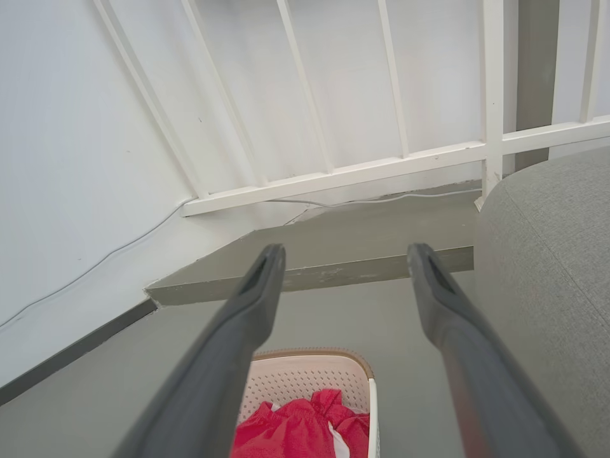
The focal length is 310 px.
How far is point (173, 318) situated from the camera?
91.8 centimetres

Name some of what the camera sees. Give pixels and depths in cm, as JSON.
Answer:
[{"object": "laundry basket", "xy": [311, 362], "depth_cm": 50.7}]

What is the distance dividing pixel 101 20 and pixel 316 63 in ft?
1.593

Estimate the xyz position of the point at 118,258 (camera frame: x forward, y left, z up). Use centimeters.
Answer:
(89.6, 50.3, -8.0)

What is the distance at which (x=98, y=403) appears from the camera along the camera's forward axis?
742 mm

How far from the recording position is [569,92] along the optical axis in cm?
70.0

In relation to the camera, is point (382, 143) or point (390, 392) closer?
point (390, 392)

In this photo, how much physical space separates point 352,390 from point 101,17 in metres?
0.908

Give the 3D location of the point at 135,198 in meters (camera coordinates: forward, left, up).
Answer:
(0.870, 0.445, 0.080)

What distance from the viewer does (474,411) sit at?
59mm

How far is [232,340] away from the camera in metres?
0.073

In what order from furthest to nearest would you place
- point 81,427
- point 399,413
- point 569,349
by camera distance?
point 81,427
point 399,413
point 569,349

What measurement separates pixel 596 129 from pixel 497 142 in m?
0.196

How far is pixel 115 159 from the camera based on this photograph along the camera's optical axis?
0.821 meters

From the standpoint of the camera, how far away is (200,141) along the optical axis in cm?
90.8

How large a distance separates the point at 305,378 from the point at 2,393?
86.0 centimetres

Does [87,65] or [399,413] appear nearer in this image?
[399,413]

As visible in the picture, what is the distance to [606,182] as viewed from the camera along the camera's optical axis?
298mm
